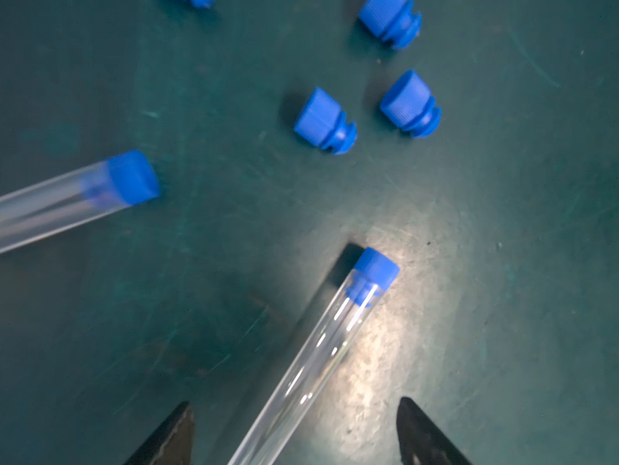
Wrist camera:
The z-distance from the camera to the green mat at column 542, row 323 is 0.14 metres.
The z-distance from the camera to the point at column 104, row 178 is 0.09 metres.
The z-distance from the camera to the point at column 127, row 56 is 0.09 metres.
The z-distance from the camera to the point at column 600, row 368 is 0.14 metres.
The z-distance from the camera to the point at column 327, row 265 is 0.11 metres.
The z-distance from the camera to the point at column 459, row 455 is 0.07 metres.
